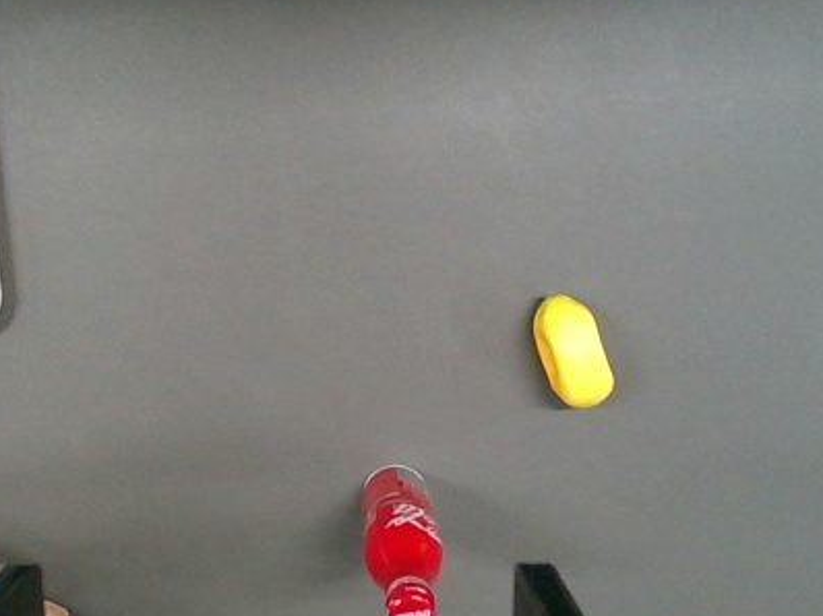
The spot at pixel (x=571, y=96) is 0.000 m above the tabletop.
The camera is 0.613 m above the tabletop.
